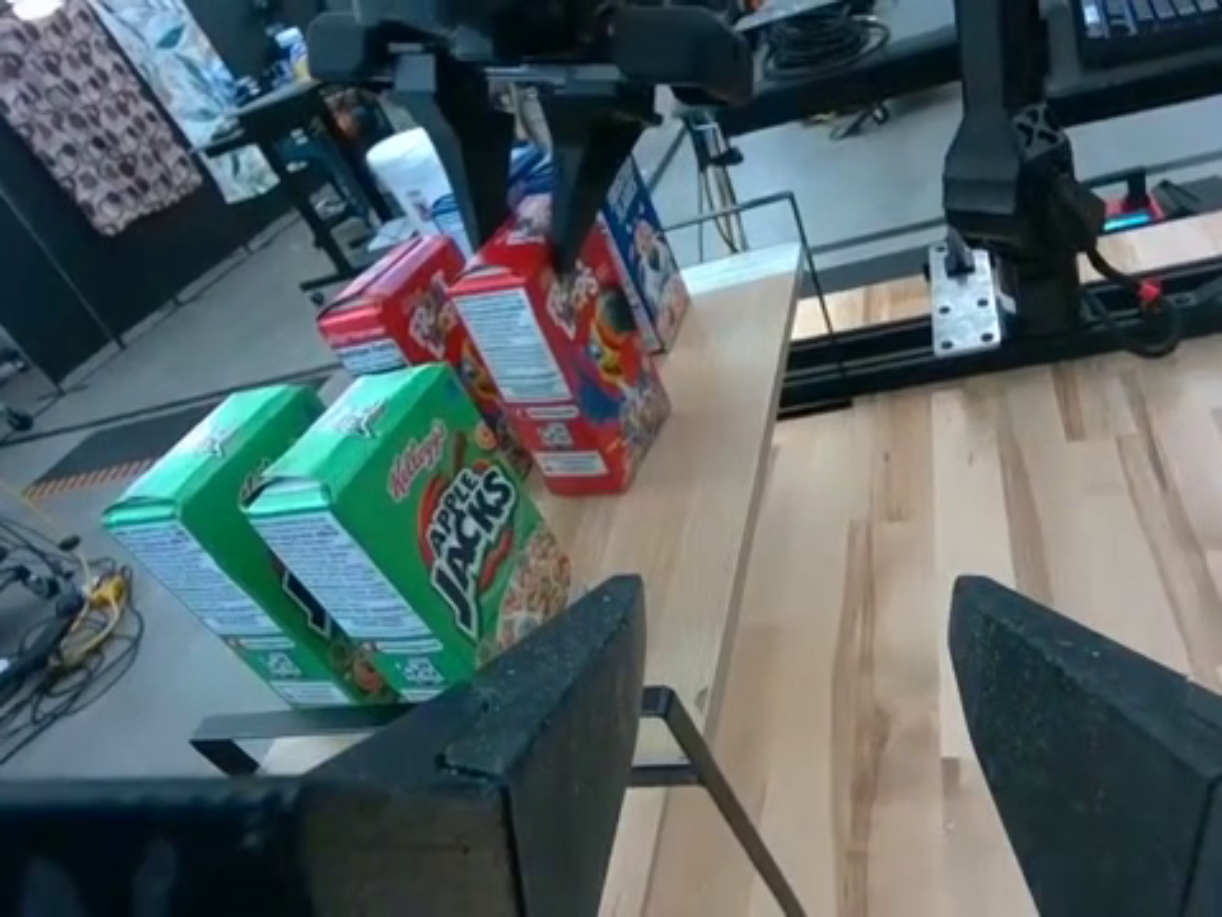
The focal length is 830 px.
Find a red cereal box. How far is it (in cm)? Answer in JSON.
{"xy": [393, 327], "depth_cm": 37.0}
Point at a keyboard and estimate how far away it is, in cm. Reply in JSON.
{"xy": [1144, 39], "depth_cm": 83.9}
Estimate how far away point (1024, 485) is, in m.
0.53
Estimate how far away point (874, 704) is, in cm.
43.9
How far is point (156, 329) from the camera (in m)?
4.88
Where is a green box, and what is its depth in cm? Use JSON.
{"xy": [393, 510], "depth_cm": 25.7}
